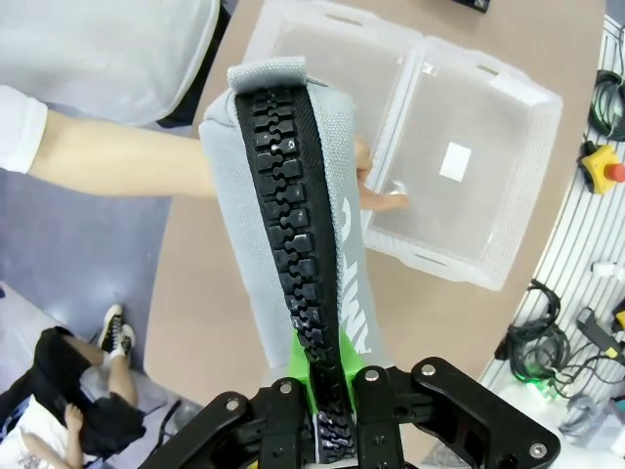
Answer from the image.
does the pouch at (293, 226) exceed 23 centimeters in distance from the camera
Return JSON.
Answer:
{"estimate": false}
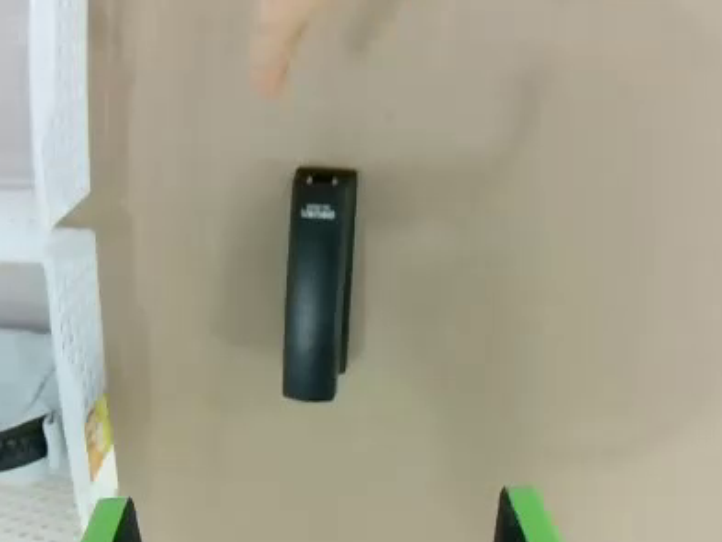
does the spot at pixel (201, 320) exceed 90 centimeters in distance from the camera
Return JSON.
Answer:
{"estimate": false}
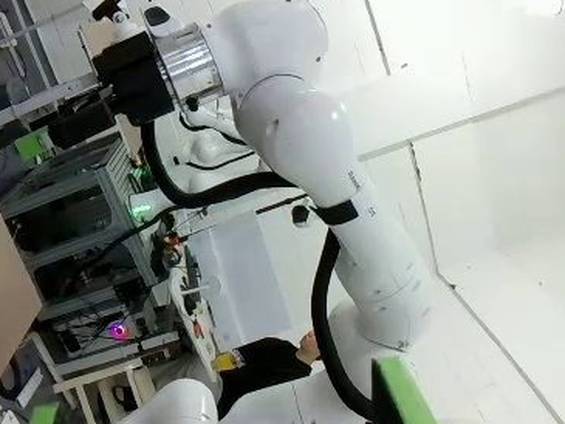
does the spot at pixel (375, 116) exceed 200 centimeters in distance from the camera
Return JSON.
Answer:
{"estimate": true}
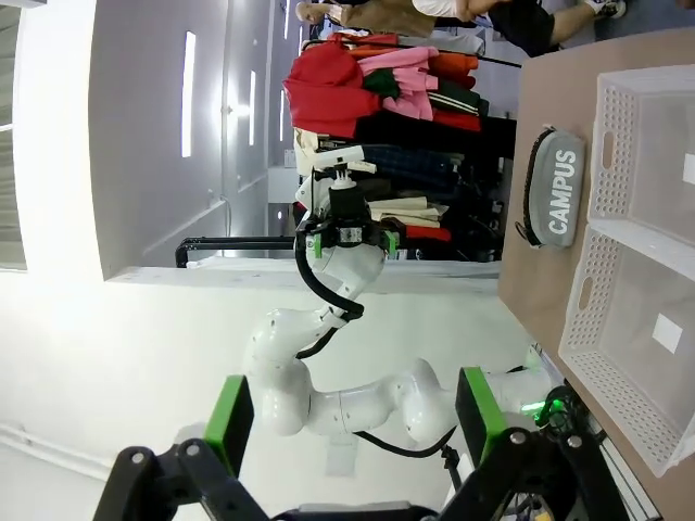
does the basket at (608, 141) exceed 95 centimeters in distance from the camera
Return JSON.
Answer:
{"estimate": false}
